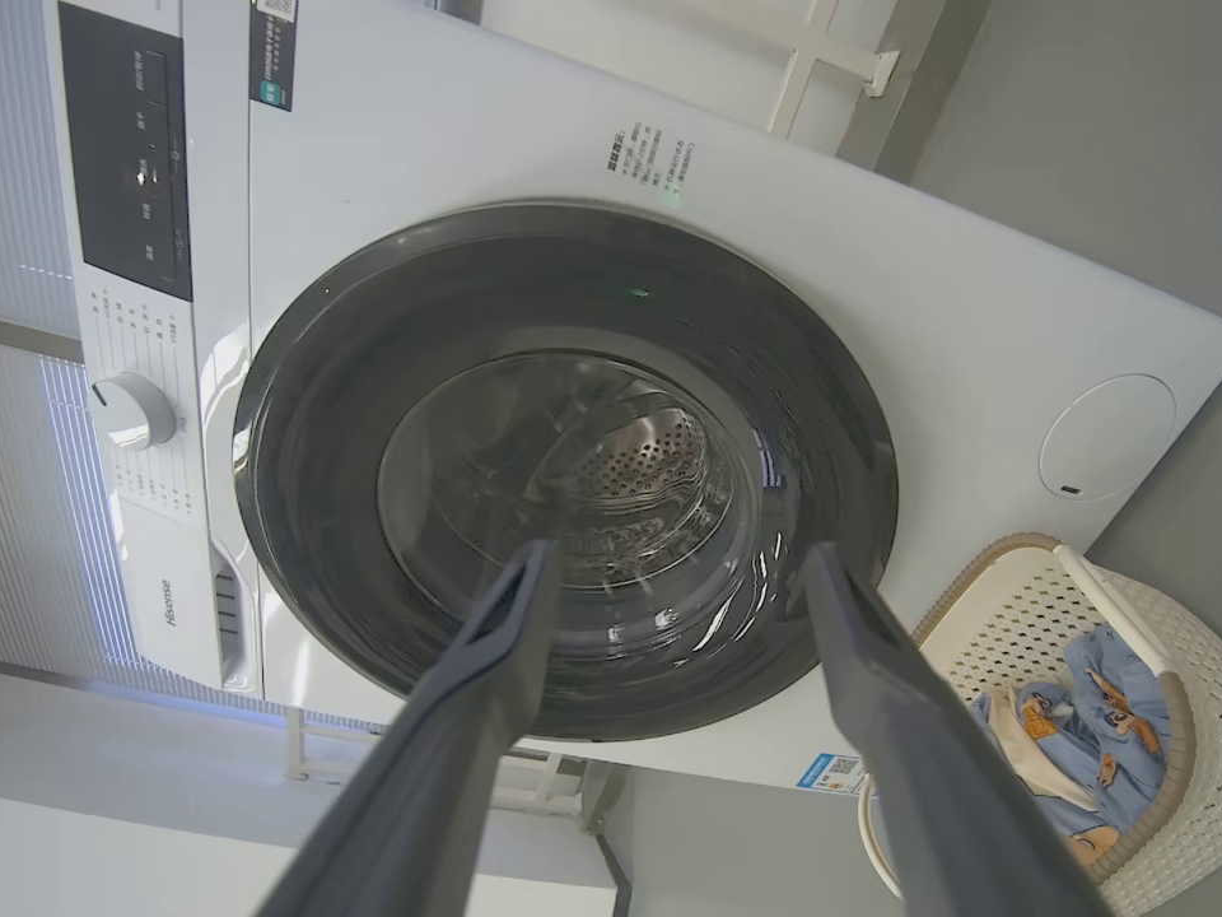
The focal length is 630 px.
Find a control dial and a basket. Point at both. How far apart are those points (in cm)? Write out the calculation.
Control dial: pixel (131, 409), depth ≈ 41.9 cm
Basket: pixel (1030, 596), depth ≈ 50.4 cm
Gap across the image ≈ 67.1 cm
Depth gap = 50.4 - 41.9 = 8.5 cm
Total distance = √(gap across the image² + depth gap²) = √(67.1² + 8.5²) = 67.6 cm
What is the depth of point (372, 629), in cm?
50.9
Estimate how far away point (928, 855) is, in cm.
6.3
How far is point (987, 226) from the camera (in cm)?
39.1
